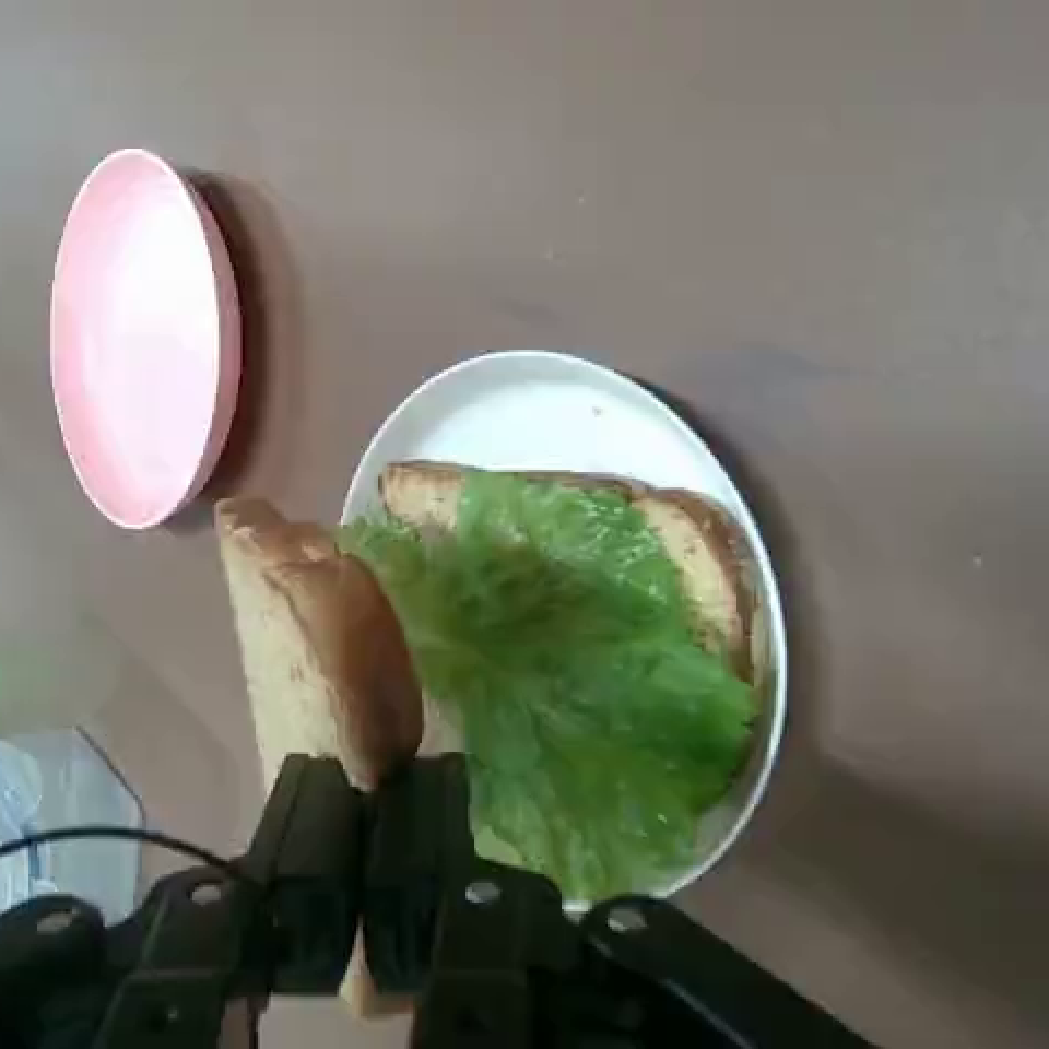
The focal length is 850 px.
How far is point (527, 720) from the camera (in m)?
0.25
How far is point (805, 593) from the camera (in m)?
0.23
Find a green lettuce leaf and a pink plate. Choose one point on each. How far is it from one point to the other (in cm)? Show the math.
Green lettuce leaf: pixel (545, 613), depth ≈ 24.9 cm
Pink plate: pixel (147, 326), depth ≈ 47.7 cm
Gap in the image plane ≈ 23.9 cm
Depth gap = 47.7 − 24.9 = 22.8 cm
Straight-line distance = √(gap in the image plane² + depth gap²) = √(23.9² + 22.8²) = 33.0 cm
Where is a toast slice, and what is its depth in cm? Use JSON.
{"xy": [696, 529], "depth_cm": 23.3}
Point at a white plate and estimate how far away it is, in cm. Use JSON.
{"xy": [521, 409], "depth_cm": 29.0}
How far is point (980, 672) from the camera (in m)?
0.20
